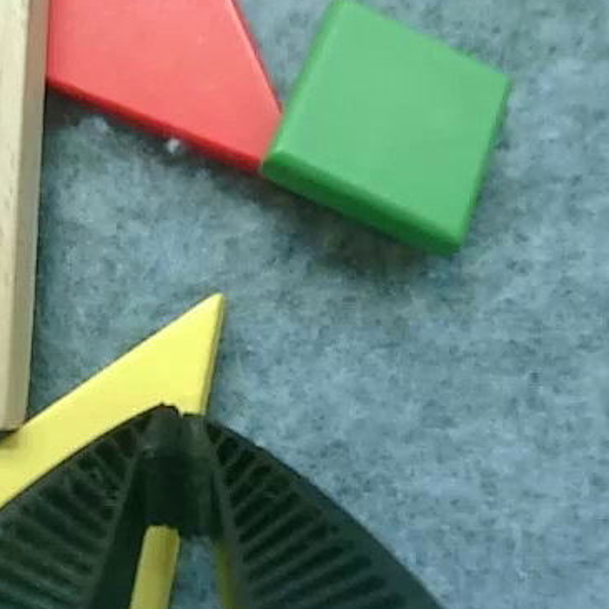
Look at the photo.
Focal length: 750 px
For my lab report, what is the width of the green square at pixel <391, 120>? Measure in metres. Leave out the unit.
0.034

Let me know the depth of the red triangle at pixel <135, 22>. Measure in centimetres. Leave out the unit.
14.1

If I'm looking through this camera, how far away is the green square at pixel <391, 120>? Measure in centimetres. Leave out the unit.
12.5

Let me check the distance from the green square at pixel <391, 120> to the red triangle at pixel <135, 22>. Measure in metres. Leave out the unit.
0.052

